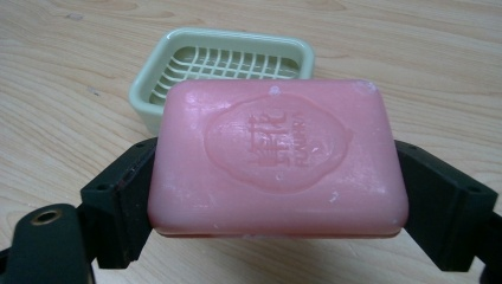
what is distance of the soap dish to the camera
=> 21.0 cm.
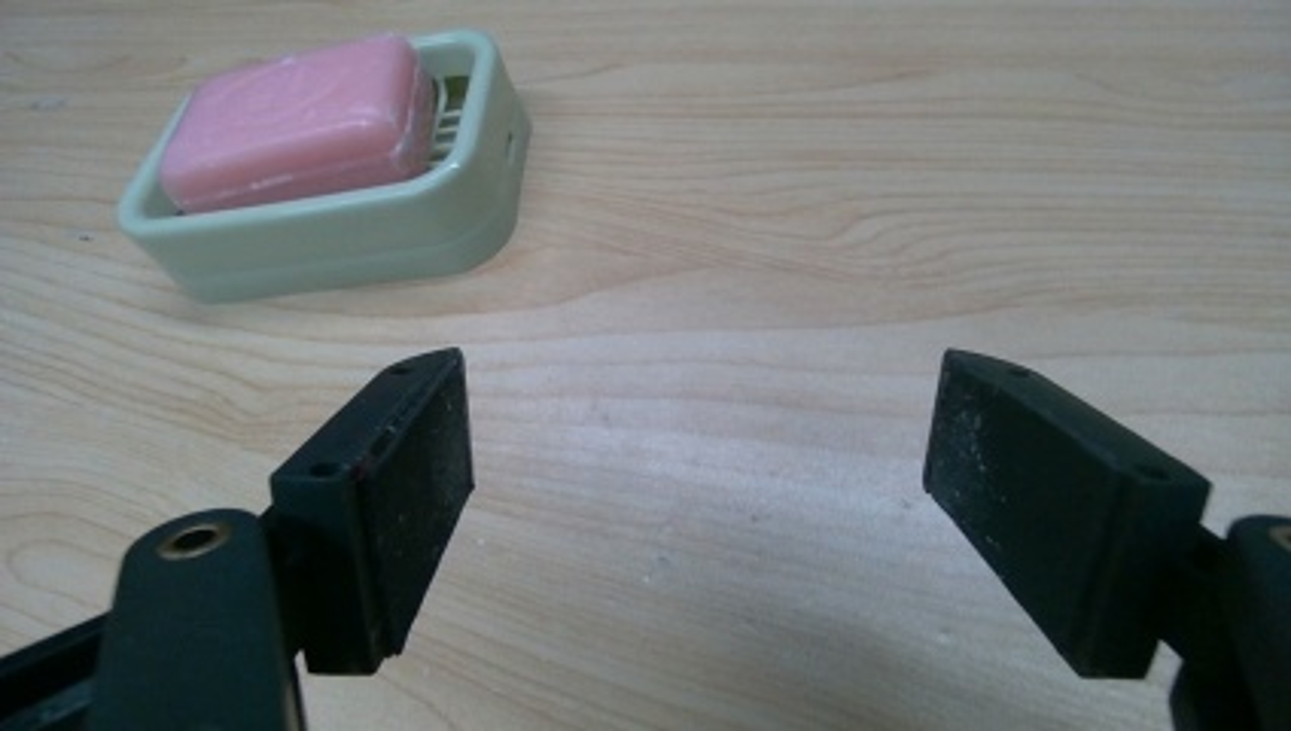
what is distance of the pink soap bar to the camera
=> 19.2 cm.
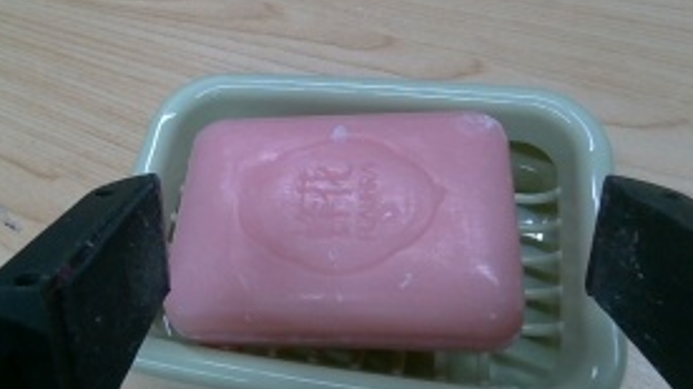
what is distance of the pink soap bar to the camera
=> 11.6 cm.
